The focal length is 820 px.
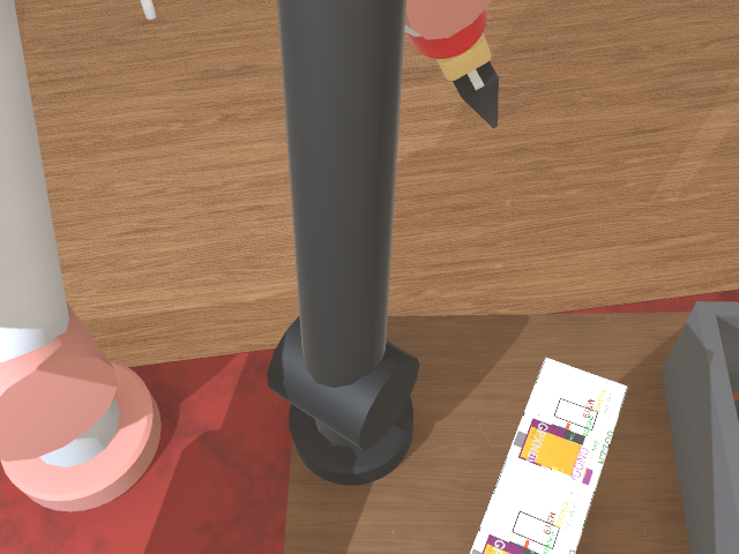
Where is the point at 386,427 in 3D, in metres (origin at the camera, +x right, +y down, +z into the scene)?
(0.014, 0.123, 0.665)

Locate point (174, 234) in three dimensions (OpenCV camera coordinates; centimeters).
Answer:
(-41.2, -8.9, 173.0)

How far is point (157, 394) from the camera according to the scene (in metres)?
0.778

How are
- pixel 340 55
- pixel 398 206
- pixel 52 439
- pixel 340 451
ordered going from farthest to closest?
pixel 398 206, pixel 340 451, pixel 52 439, pixel 340 55

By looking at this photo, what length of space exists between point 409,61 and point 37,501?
1.524 meters

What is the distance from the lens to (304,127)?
437 millimetres

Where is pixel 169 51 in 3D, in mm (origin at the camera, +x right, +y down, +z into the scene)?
(-507, -572, 2069)

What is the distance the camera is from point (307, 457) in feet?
2.292

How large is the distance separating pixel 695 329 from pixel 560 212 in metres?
1.063

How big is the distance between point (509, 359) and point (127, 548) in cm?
38.1

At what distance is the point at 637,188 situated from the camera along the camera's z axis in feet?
5.668

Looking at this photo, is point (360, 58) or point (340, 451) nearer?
point (360, 58)

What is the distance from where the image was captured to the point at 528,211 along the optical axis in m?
1.710

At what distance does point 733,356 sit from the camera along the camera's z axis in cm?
70.5

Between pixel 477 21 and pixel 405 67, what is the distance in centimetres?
135.7

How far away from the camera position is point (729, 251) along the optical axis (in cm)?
162.4

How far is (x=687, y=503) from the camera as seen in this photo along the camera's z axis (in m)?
0.677

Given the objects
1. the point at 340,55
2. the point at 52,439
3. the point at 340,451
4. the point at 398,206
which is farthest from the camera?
the point at 398,206

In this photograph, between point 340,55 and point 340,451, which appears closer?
point 340,55

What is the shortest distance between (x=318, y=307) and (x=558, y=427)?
175 mm

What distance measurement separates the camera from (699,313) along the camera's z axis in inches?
25.80

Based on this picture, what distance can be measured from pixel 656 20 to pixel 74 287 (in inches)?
59.62
